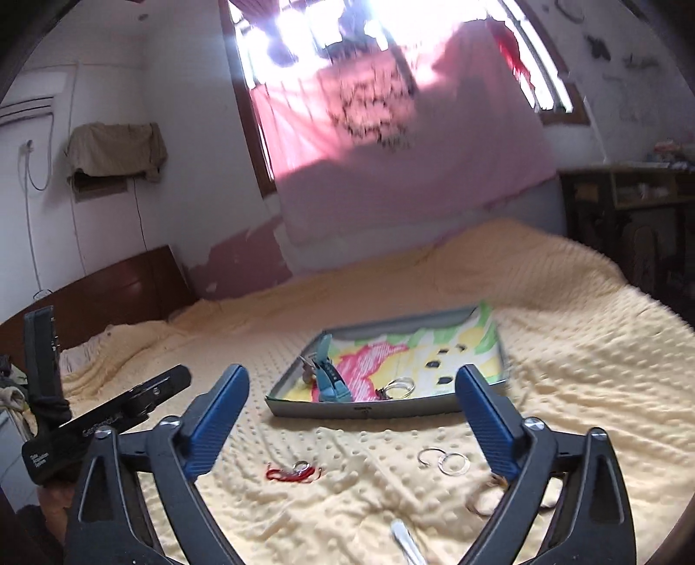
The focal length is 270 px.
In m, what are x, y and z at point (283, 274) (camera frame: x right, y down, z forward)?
(-0.366, -0.101, 1.443)

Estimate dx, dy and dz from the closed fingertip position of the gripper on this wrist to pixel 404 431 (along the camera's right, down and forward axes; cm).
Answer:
(6.2, 12.3, 14.6)

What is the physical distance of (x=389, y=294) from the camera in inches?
35.59

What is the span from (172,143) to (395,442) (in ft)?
6.686

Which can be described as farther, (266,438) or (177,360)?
(177,360)

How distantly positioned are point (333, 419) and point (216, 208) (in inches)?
58.60

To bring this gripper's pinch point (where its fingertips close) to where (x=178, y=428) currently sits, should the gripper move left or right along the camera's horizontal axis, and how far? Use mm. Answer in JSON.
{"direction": "left", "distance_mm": 56}

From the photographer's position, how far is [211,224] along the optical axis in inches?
57.31

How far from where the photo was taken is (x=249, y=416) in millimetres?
381

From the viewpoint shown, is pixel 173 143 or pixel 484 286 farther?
pixel 173 143

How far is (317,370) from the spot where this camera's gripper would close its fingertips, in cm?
26.2

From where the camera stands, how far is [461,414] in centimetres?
27.0

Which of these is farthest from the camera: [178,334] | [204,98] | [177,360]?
[204,98]

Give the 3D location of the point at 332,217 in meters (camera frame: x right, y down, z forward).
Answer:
(-0.082, -0.357, 1.234)

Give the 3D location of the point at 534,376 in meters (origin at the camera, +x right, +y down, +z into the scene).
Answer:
(0.232, 0.104, 0.264)

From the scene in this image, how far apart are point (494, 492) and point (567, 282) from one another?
500 millimetres

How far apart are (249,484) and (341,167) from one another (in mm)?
1211

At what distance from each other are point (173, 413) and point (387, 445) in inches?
17.84

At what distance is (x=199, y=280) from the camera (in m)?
1.645

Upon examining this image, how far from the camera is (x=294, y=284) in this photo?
1.314 meters

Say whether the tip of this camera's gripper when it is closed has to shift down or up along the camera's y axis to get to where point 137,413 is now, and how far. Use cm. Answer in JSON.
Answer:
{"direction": "down", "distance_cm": 2.8}

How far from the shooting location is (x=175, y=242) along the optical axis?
1.579 metres

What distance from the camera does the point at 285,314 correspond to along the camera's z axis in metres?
1.029

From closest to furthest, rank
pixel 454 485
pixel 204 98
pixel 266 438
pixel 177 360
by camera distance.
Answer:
pixel 454 485 → pixel 266 438 → pixel 177 360 → pixel 204 98

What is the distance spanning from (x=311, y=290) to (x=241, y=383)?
1.110 meters

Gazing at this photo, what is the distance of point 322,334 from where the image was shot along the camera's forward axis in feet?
1.913

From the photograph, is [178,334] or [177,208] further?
[177,208]
